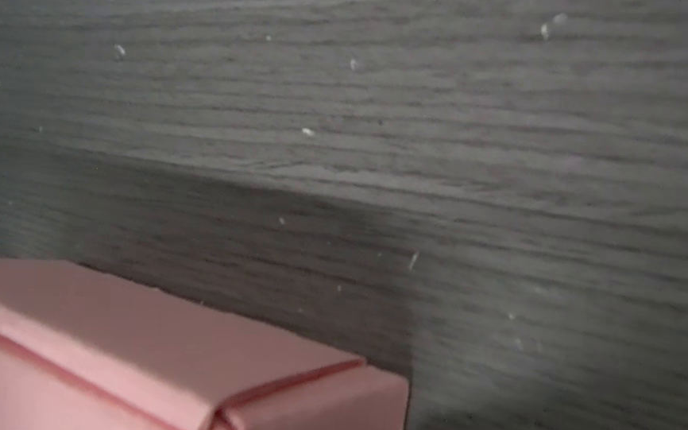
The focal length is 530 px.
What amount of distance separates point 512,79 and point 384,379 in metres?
0.057

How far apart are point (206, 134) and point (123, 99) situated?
0.032m

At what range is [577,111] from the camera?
8.8 cm

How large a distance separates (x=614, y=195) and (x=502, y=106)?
0.025 meters

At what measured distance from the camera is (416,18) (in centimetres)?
10.5

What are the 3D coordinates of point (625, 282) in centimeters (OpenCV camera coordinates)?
(4.7, 1.0, 8.3)

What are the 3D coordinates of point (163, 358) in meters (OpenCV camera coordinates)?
(-0.029, 0.022, 0.092)

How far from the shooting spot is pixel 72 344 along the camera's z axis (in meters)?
0.095

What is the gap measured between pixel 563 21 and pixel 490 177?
0.029 m

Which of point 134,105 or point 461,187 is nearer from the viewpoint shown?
point 461,187

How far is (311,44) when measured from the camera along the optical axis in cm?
11.9

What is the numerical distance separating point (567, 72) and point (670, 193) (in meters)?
0.026

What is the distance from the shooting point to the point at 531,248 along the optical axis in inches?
3.62

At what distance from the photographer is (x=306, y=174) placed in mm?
119

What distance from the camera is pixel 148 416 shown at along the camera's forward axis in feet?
0.272

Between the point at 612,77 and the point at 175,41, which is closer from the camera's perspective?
the point at 612,77

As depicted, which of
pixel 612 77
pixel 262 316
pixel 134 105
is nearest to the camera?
pixel 612 77

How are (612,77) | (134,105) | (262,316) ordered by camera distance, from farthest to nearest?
(134,105), (262,316), (612,77)

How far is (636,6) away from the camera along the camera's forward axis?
83mm

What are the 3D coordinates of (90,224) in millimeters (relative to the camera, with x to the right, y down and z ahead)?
(-69, 2, 159)

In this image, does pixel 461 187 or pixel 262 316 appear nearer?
pixel 461 187

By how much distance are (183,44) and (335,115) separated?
0.050 meters

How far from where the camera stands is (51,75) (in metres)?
0.171
